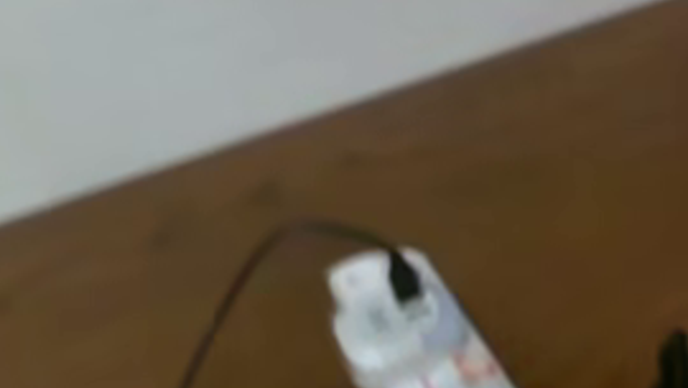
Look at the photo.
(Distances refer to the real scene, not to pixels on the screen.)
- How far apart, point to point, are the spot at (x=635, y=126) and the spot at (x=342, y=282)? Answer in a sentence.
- Between the spot at (x=635, y=126) and the spot at (x=342, y=282), the distance is 27.1 cm.
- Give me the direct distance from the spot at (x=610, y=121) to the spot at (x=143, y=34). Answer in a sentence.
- From the spot at (x=610, y=121) to the spot at (x=143, y=34) it is 36.6 cm.
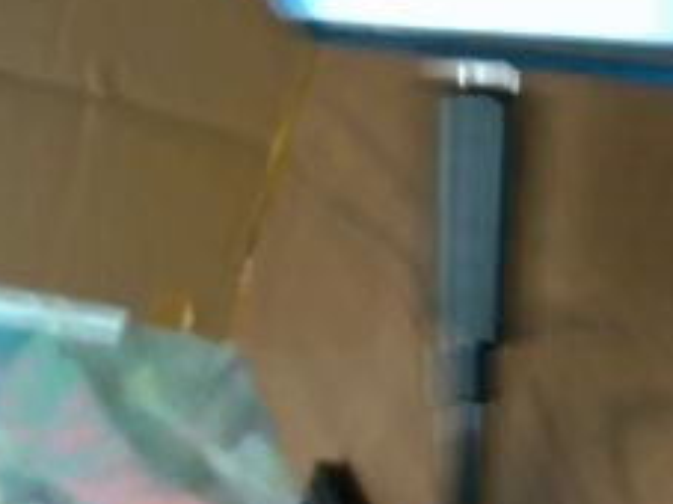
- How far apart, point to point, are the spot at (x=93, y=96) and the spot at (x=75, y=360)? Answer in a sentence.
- Between the spot at (x=93, y=96) and the spot at (x=75, y=360), the distance is 28.0 cm.
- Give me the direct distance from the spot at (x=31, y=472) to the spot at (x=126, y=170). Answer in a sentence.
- From the spot at (x=31, y=472) to the spot at (x=126, y=170) it is 34.7 cm.
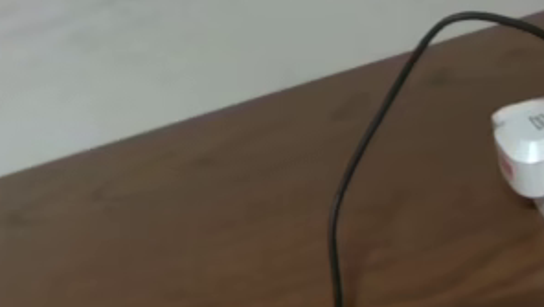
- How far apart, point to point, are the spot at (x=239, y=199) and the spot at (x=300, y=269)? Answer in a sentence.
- Between the spot at (x=239, y=199) and the spot at (x=300, y=269), the distance is 11.0 cm.
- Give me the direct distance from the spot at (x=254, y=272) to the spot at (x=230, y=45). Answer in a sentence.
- From the spot at (x=254, y=272) to the spot at (x=230, y=45) it is 28.0 cm.
